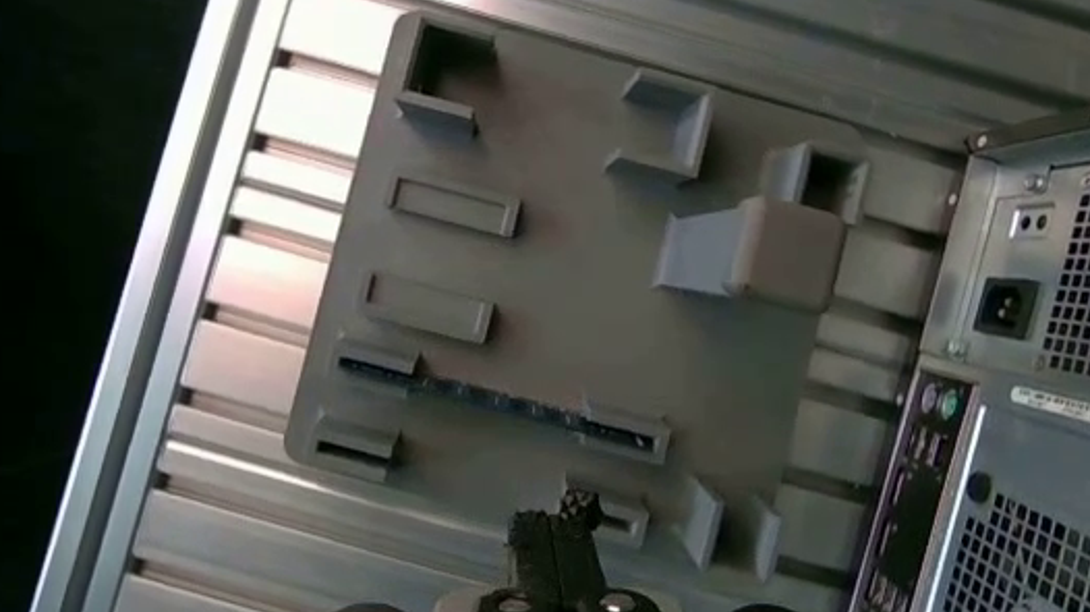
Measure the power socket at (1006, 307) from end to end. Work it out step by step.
Real size ≈ 2.3 cm
Edges: (1001, 334), (1012, 279)
Size in pixels = sqrt((1012 - 1001)^2 + (334 - 279)^2) = 56 px
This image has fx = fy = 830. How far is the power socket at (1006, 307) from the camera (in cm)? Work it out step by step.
Depth = focal length * real size / size in pixels = 830 * 2.3 / 56 = 34.1 cm
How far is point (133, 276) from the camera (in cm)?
37.0
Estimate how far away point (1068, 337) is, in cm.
29.3
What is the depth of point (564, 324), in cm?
36.4
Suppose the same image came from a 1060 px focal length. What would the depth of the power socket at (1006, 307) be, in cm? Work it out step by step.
Depth = focal length * real size / size in pixels = 1060 * 2.3 / 56 = 43.5 cm
